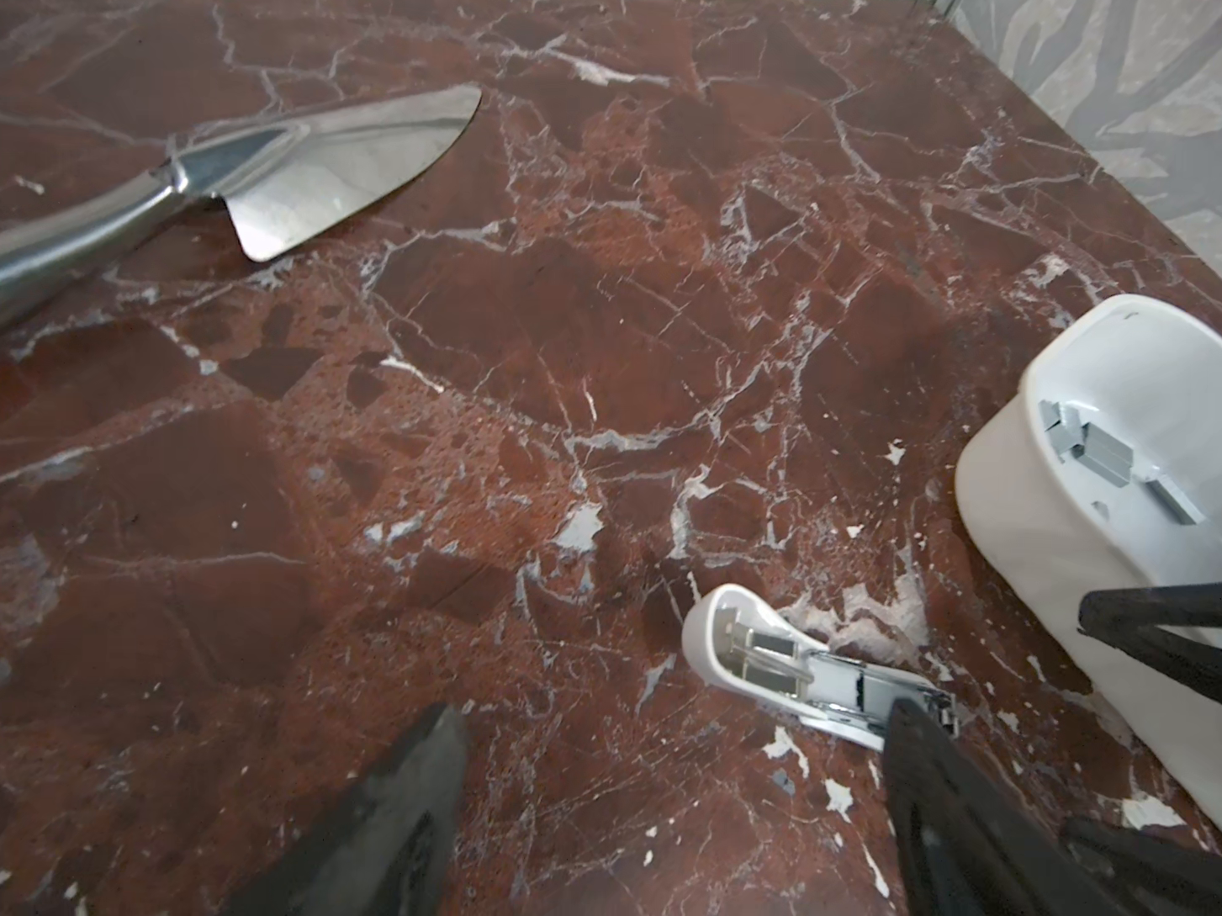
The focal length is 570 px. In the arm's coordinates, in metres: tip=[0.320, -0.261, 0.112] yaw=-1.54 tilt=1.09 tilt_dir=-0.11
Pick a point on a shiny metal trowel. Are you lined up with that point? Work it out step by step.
Shiny metal trowel: at (296, 172)
Going straight down, the gripper lands at: (580, 783)
Gap right in the picture ≈ -0.143 m
Gap up in the picture ≈ 0.206 m
Picture right, in the arm's axes = (cos(yaw), sin(yaw)) = (cos(-1.54), sin(-1.54)) = (0.031, -1.000)
Picture up, in the arm's axes = (-sin(yaw), cos(yaw)) = (1.000, 0.031)
Move = gap right * picture right + gap up * picture up = -0.143 * (0.031, -1.000) + 0.206 * (1.000, 0.031) = (0.202, 0.149) m
New position = tip + move = (0.320, -0.261) + (0.202, 0.149) = (0.522, -0.112) m
Distance to move = sqrt(0.202^2 + 0.149^2) = 0.251 m
Lined up (within 0.02 m)? 0.251 >= 0.02, so no
